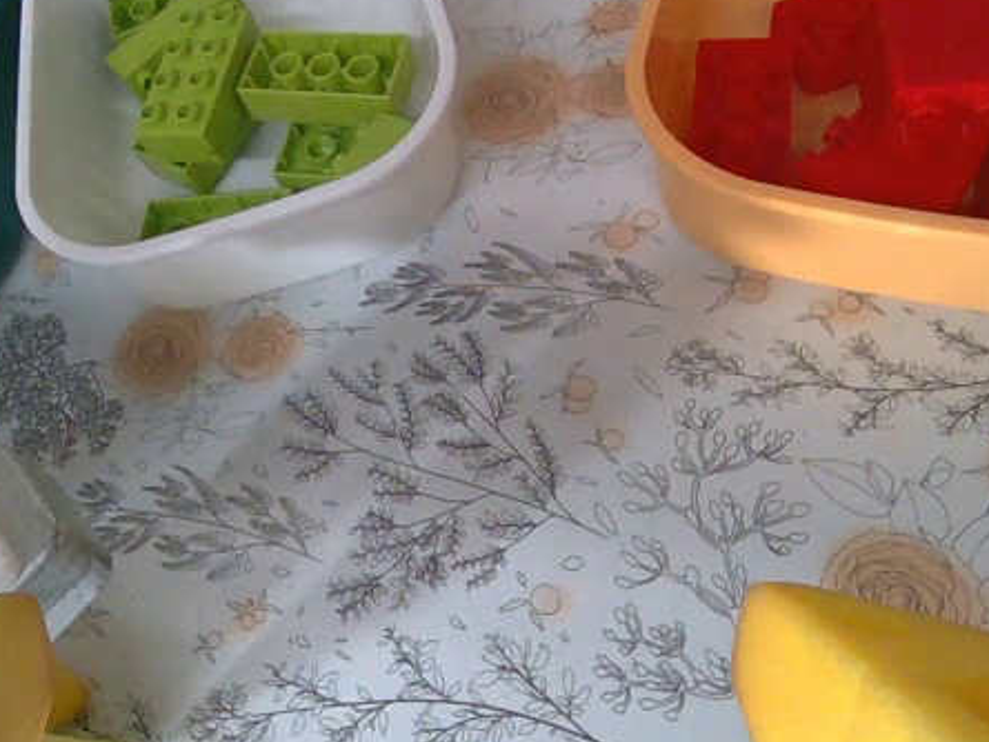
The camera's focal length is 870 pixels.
**Question:** left or right for the lime green studded plastic brick at 303,76
**Answer:** Left

**Question:** How far past the fingertips, in the pointing direction, is the lime green studded plastic brick at 303,76, in mm?
**Answer:** 277 mm

